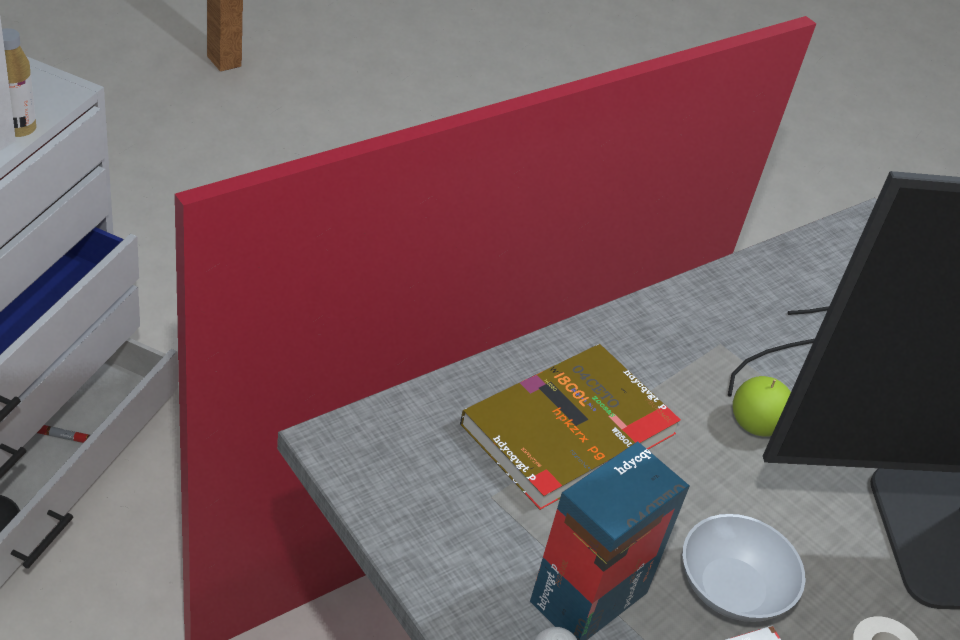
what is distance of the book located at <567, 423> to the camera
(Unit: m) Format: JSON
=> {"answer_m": 1.33}
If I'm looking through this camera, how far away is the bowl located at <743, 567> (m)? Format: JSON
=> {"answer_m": 1.25}
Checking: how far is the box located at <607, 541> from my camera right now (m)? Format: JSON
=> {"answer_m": 1.06}
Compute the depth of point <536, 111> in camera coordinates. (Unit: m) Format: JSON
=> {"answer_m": 1.51}
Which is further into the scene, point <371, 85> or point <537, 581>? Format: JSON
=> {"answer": "point <371, 85>"}
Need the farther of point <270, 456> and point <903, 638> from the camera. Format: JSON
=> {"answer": "point <270, 456>"}
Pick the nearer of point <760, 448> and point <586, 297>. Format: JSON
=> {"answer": "point <760, 448>"}
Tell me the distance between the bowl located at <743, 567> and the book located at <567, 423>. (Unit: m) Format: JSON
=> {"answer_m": 0.22}
